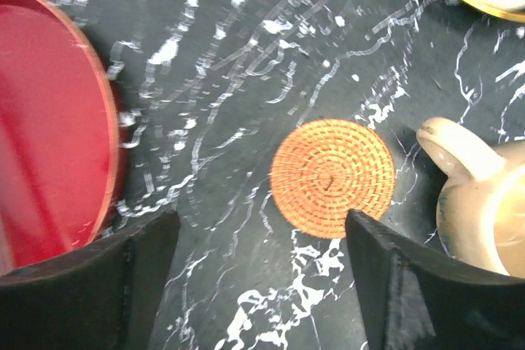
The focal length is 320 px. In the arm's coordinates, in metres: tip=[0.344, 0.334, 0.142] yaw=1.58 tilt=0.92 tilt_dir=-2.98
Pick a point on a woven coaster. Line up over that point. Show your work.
Woven coaster: at (333, 165)
Spot straight below the gripper: (292, 203)
Error right in the picture ~ 0.033 m
Error up in the picture ~ 0.031 m
Picture right, in the arm's axes = (cos(yaw), sin(yaw)) = (cos(1.58), sin(1.58)) = (-0.009, 1.000)
Picture up, in the arm's axes = (-sin(yaw), cos(yaw)) = (-1.000, -0.009)
Move = error right * picture right + error up * picture up = 0.033 * (-0.009, 1.000) + 0.031 * (-1.000, -0.009) = (-0.031, 0.033) m
Target = tip + move = (0.344, 0.334) + (-0.031, 0.033) = (0.313, 0.367) m
Distance to move = sqrt((-0.031)**2 + 0.033**2) = 0.045 m
Lined up before moving (within 0.02 m)? 0.045 >= 0.02, so no
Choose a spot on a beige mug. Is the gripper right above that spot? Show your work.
Beige mug: at (511, 211)
Spot straight below the gripper: (292, 203)
Error right in the picture ~ 0.165 m
Error up in the picture ~ -0.006 m
Picture right, in the arm's axes = (cos(yaw), sin(yaw)) = (cos(1.58), sin(1.58)) = (-0.009, 1.000)
Picture up, in the arm's axes = (-sin(yaw), cos(yaw)) = (-1.000, -0.009)
Move = error right * picture right + error up * picture up = 0.165 * (-0.009, 1.000) + (-0.006) * (-1.000, -0.009) = (0.005, 0.165) m
Target = tip + move = (0.344, 0.334) + (0.005, 0.165) = (0.349, 0.499) m
Distance to move = sqrt(0.005**2 + 0.165**2) = 0.165 m
Lined up (within 0.02 m)? 0.165 >= 0.02, so no
